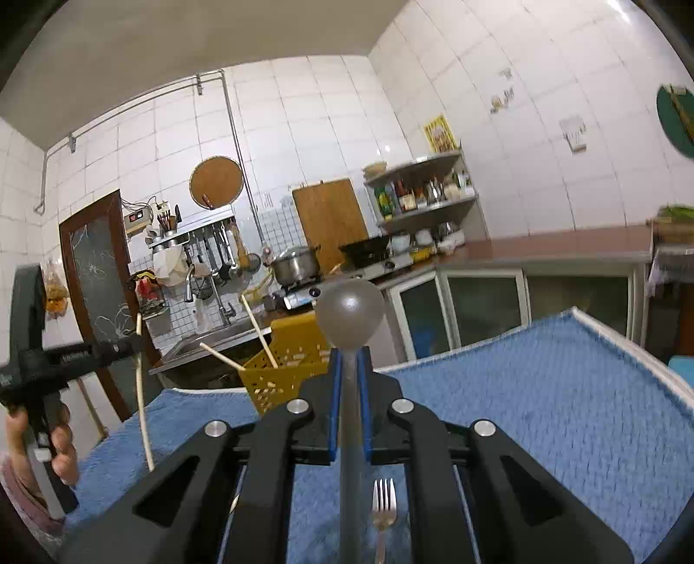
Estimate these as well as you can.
What's the camera's distance to the spot at 484,250 in m? Just the number.
1.31
Taking depth into account, what's the distance between the spot at 165,162 and the spot at 514,212 in m? Just the number.
2.29
distance from camera to the spot at 514,403 in m? Just the number.
0.26
From where this photo was taken, how far away is the spot at 165,162 in m? Just the number.
1.36
Estimate the camera's range to the spot at 268,271. Measure in m. Just the number.
1.64
Judging from the image, how far is the spot at 268,271 from the spot at 484,250 in m? Just the number.
1.29
